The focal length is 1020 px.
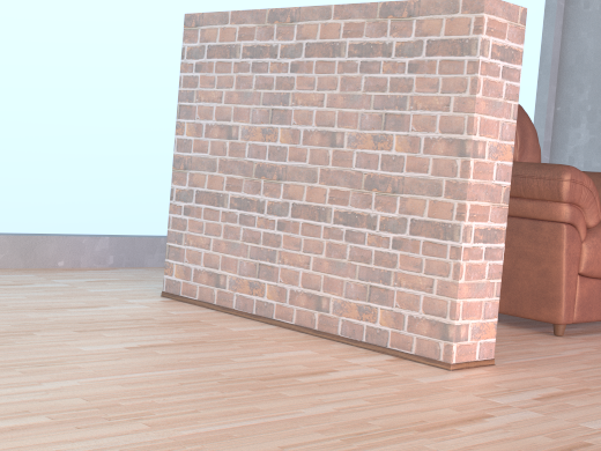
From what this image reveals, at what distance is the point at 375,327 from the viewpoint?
3099 millimetres

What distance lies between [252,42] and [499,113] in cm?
103

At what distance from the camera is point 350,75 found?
320cm

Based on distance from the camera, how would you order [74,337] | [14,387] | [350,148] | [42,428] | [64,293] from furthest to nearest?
[64,293] → [350,148] → [74,337] → [14,387] → [42,428]

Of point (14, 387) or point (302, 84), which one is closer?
point (14, 387)

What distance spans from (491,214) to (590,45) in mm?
4187

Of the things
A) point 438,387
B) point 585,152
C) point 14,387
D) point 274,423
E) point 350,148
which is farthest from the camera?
point 585,152

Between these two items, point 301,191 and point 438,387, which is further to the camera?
point 301,191

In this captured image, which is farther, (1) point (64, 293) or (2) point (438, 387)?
(1) point (64, 293)

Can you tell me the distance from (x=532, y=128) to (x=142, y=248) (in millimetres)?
1862

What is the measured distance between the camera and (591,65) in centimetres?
670

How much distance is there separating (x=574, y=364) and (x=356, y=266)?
29.3 inches

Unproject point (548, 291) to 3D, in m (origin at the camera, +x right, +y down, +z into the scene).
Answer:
(0.90, 0.24, 3.65)

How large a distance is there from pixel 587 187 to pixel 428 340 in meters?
1.07

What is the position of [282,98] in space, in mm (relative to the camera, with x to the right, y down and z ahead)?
(-58, -422, 3437)

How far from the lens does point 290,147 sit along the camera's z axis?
3.40 meters

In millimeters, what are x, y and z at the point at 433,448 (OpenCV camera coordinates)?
(269, 449, 2053)

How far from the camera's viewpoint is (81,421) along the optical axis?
208 centimetres

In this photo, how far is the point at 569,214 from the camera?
141 inches

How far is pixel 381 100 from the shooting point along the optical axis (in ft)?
10.2

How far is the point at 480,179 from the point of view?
2.88 m

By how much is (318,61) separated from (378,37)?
0.27 m

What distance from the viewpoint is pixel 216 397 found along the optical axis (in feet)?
7.76
